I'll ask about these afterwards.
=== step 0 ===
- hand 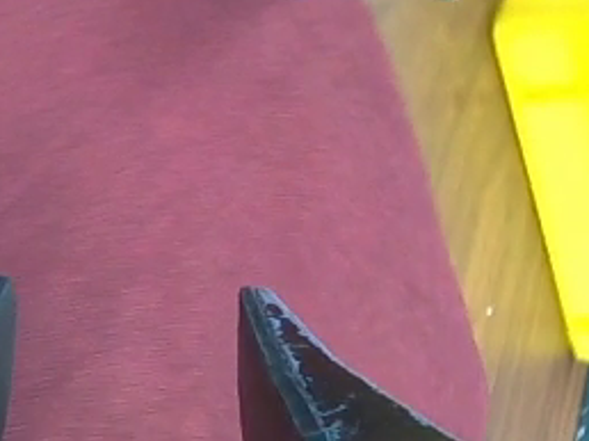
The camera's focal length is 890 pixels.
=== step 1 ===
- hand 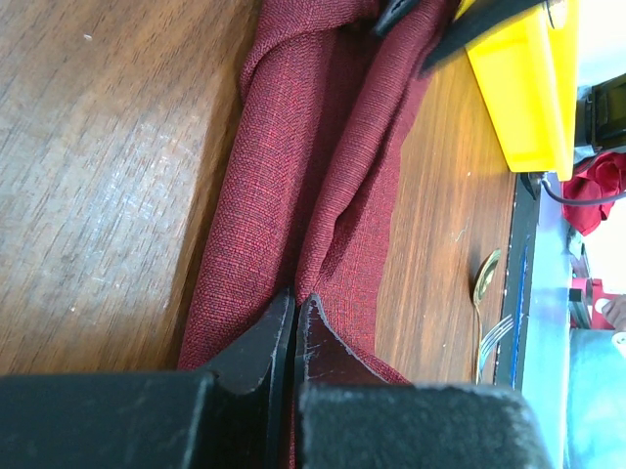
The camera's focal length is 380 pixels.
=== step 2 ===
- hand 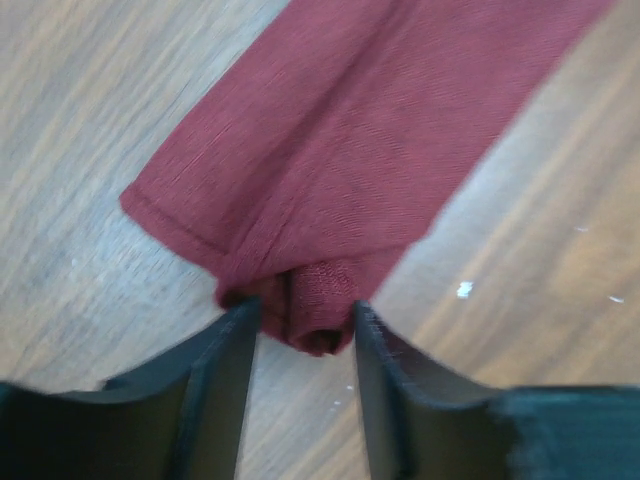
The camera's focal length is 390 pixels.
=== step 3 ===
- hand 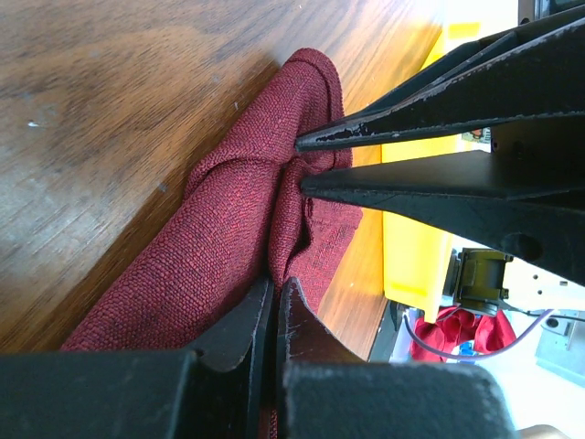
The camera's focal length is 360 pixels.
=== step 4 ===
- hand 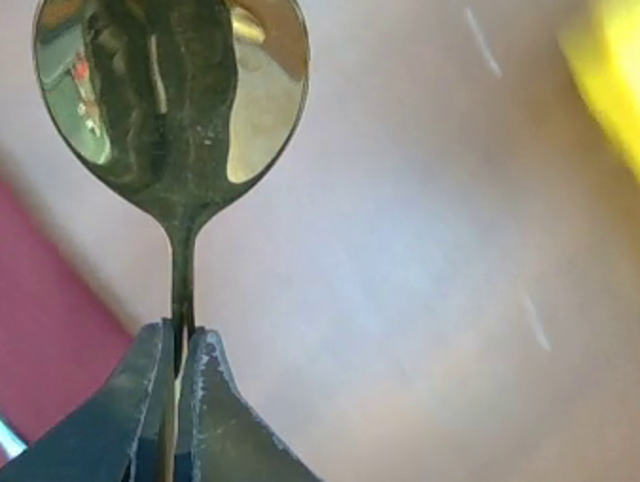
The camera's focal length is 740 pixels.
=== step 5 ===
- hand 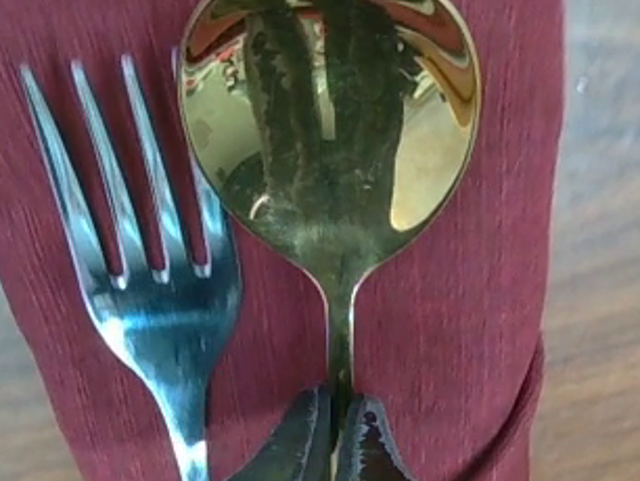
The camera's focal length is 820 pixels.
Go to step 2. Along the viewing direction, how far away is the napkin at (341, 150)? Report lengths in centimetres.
Around 14.7 cm.
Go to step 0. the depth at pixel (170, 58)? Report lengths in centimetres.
Around 21.1 cm.
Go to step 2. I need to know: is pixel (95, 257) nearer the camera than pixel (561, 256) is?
Yes.
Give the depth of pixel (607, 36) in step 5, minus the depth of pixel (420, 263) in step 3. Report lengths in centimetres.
-21.2 cm.
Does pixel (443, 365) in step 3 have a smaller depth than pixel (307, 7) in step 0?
Yes.
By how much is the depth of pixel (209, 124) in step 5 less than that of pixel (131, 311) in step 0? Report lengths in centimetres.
7.8 cm.
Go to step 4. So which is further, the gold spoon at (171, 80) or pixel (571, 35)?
Pixel (571, 35).
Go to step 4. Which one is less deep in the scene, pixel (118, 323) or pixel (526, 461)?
Pixel (118, 323).
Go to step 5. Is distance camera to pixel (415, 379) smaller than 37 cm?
Yes.
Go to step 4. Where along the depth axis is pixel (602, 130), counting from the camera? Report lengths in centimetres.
Around 39.2 cm.
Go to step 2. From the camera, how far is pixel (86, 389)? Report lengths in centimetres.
Around 17.0 cm.
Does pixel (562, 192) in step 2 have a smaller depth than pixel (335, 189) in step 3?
No.
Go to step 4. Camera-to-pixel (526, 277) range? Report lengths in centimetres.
Around 38.7 cm.
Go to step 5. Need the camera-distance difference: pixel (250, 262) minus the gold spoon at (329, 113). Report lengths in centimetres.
Around 2.4 cm.
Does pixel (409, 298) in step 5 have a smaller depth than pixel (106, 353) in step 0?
Yes.
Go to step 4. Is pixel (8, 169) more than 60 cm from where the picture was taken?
No.
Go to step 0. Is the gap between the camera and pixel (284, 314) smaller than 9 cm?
No.
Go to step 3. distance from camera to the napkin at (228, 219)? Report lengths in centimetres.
Around 10.7 cm.
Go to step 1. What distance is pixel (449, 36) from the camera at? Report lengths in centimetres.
Around 13.9 cm.
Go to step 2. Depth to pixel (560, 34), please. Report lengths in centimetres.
Around 15.4 cm.
